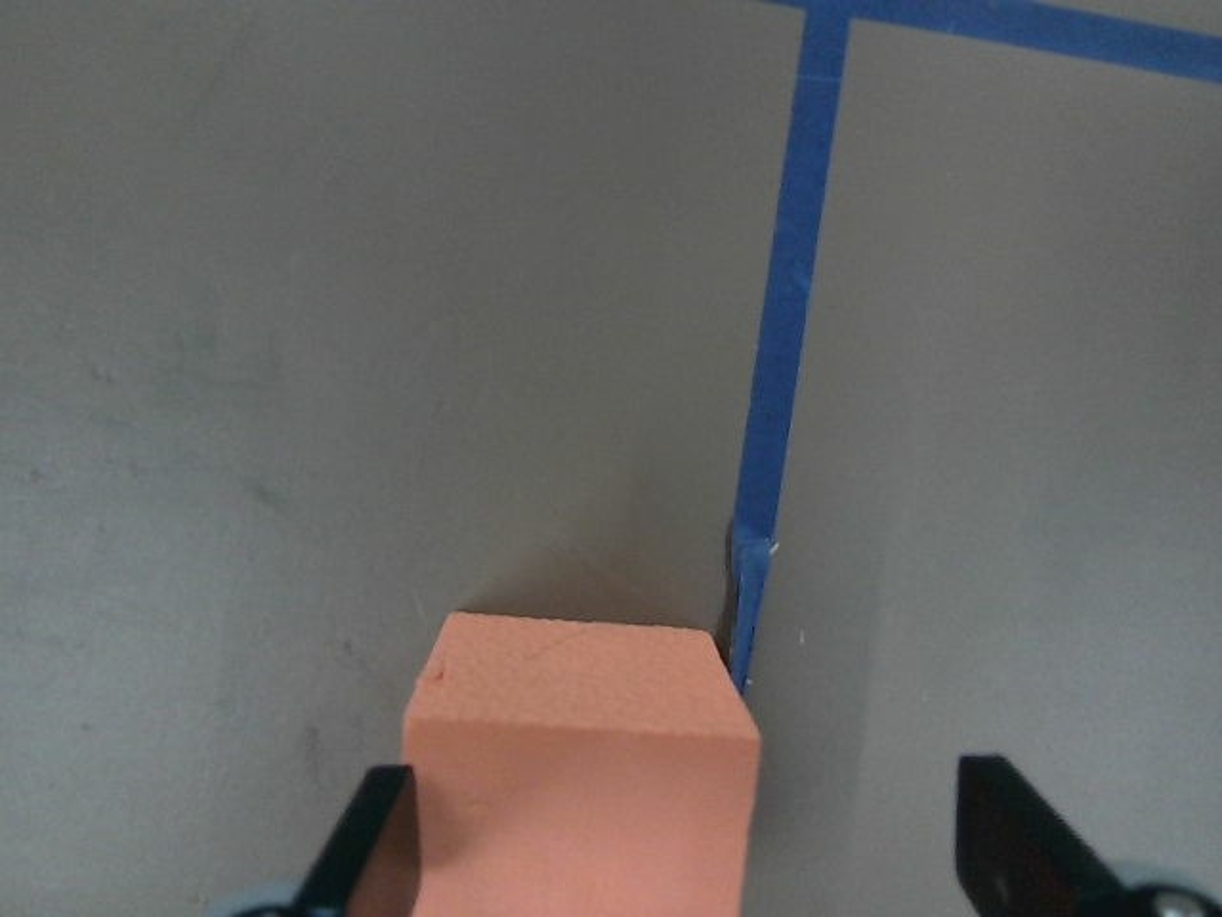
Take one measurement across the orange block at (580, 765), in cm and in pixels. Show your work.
Actual size ≈ 5.5 cm
Edges: (411, 765), (757, 765)
Size in pixels = 757 - 411 = 346 px
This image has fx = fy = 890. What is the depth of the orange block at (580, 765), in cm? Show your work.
Distance from the camera = focal length × actual size / size in pixels = 890 × 5.5 / 346 = 14.1 cm
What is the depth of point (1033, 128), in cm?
19.3
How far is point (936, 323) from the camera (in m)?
0.197
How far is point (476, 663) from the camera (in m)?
0.167
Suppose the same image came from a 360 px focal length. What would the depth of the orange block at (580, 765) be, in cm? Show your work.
Distance from the camera = focal length × actual size / size in pixels = 360 × 5.5 / 346 = 5.7 cm
